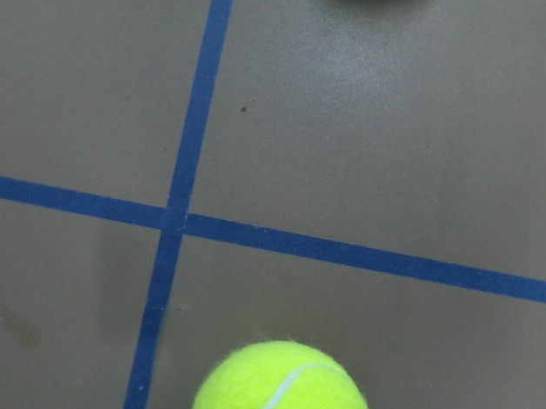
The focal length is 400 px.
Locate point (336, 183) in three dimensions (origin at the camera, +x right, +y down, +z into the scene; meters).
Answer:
(0.030, -0.010, 0.188)

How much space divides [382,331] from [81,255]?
142 millimetres

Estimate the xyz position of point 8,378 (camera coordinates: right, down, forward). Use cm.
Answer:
(-12.0, 7.9, 18.1)

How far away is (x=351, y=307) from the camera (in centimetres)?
18.5

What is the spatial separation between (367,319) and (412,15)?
0.146 m

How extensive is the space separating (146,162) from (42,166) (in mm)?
48

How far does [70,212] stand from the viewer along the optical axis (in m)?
0.185

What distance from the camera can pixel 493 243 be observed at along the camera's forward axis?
188mm

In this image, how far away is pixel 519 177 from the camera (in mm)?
190

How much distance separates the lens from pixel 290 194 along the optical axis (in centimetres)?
18.7

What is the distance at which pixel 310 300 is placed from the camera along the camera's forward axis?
0.185m

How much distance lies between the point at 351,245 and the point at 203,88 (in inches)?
3.98

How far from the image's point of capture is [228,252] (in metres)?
0.185

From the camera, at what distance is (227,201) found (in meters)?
0.186

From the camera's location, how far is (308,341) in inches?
7.25

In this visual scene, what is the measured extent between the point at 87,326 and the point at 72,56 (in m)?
0.126

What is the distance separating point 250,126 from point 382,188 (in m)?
0.068

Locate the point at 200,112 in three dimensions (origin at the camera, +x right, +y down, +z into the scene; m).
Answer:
(-0.034, -0.043, 0.189)
